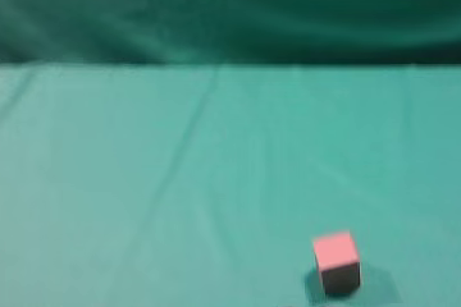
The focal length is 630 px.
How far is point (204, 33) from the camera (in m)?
0.686
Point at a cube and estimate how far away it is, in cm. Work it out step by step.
Position in the image: (336, 251)
Edges: (332, 234), (344, 294)
Size in the image = √((344 - 332)² + (294 - 234)²) = 61 px
True size ≈ 4.5 cm
Distance from the camera = focal length · true size / size in the image = 630 · 4.5 / 61 = 46.5 cm
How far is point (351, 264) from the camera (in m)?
0.449
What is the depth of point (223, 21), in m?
0.670
